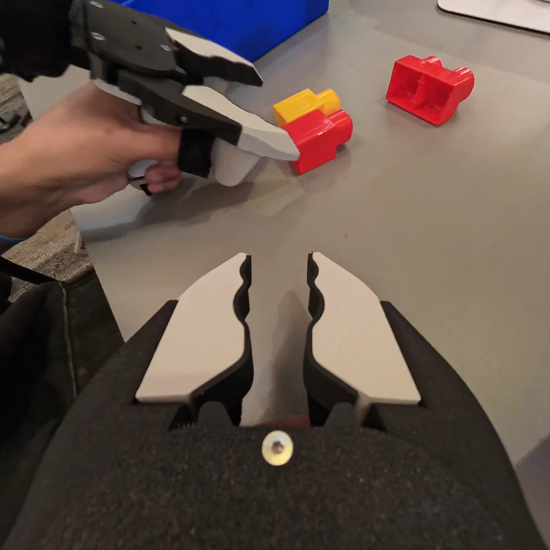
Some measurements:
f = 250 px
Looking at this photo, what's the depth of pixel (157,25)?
The range from the camera to pixel (157,25) is 179 millimetres.
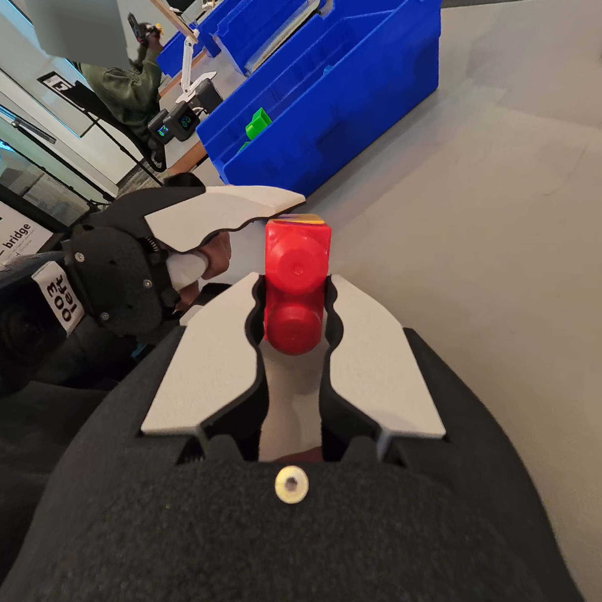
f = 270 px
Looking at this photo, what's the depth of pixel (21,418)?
The range from the camera to pixel (21,418) is 269 millimetres.
